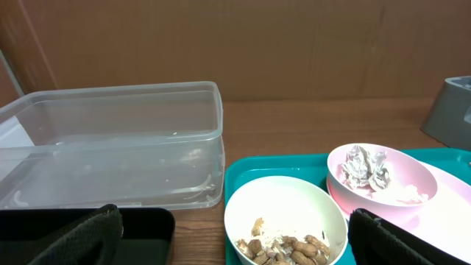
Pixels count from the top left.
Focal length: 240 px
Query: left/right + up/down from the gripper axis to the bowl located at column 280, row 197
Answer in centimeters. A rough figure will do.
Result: right 5 centimeters, down 12 centimeters
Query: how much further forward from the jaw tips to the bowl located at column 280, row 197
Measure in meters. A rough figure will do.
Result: roughly 0.15 meters
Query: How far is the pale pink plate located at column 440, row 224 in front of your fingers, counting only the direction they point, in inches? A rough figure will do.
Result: roughly 5 inches
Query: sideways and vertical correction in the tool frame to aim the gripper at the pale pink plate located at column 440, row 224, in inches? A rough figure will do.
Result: right 9 inches, down 6 inches
